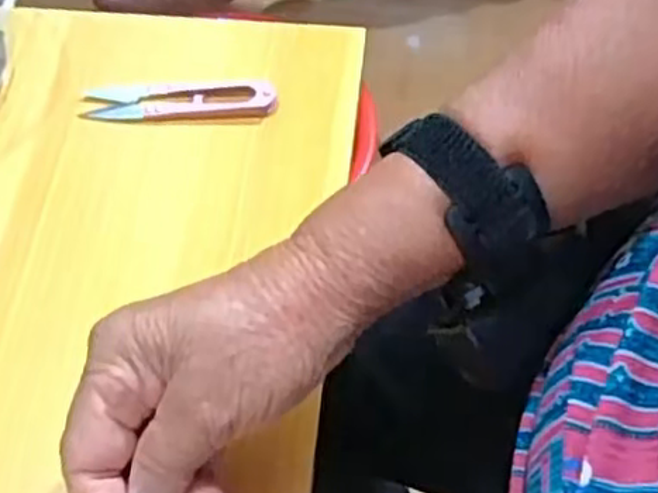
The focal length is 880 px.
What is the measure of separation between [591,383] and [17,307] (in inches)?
10.23

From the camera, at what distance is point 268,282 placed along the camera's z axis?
1.001 feet

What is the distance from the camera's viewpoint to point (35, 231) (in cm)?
43.1

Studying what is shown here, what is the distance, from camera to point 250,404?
297mm

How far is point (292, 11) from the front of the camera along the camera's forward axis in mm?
1201

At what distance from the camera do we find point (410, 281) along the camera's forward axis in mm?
311

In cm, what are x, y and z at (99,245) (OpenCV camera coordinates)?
(-11.2, 0.0, 42.8)

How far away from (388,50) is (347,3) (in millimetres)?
101

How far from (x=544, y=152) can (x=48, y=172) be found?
0.259 metres

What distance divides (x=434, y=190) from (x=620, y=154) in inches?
2.58

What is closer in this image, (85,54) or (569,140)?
(569,140)

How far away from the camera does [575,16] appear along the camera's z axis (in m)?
0.309

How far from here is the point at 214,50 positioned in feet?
1.564

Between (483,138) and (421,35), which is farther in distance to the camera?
(421,35)

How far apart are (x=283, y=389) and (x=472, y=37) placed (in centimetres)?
98.8

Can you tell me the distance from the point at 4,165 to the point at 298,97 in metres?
0.155

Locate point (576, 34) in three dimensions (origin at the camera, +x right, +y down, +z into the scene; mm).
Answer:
(86, -73, 305)

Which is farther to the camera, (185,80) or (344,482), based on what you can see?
(344,482)

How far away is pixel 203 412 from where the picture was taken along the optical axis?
0.972 ft

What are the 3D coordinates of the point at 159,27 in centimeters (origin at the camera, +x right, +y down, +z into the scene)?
(-9.5, -12.2, 49.2)

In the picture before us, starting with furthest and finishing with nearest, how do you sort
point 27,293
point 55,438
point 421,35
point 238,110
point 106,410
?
point 421,35 → point 238,110 → point 27,293 → point 55,438 → point 106,410

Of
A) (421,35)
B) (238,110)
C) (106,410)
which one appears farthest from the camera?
(421,35)

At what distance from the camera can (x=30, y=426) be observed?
1.243 feet
